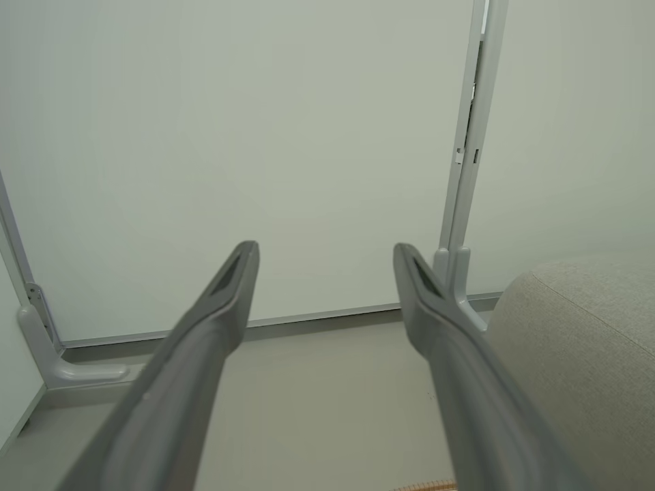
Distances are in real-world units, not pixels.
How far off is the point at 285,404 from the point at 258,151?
0.540 meters

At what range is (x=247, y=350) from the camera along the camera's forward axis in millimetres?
859

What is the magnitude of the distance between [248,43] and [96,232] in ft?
1.597

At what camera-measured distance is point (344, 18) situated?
633mm

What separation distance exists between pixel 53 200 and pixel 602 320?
954 millimetres

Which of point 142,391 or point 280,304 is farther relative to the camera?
point 280,304

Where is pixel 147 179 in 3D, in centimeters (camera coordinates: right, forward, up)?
(-36.2, 65.4, 13.3)

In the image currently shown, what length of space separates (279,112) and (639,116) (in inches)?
38.16

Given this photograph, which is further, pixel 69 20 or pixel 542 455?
pixel 69 20

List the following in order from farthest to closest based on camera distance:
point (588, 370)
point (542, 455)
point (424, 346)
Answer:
point (588, 370)
point (424, 346)
point (542, 455)

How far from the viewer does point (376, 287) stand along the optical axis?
89.9 cm

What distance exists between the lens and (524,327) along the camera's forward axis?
0.568 meters

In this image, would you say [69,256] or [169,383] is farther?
[69,256]

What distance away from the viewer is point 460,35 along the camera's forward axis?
0.702 m

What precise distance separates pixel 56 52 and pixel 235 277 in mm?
715

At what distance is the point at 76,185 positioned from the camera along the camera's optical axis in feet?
2.045

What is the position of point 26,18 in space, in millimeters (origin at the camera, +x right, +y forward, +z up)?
(-504, 501, 382)

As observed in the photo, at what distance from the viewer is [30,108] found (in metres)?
0.553

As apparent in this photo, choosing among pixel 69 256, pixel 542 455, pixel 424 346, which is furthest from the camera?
pixel 69 256

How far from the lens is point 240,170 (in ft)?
2.282

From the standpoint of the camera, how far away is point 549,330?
521 millimetres

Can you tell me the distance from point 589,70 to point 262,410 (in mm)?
1099

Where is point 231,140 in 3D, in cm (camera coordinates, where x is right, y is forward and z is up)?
(-19.5, 66.8, 21.5)
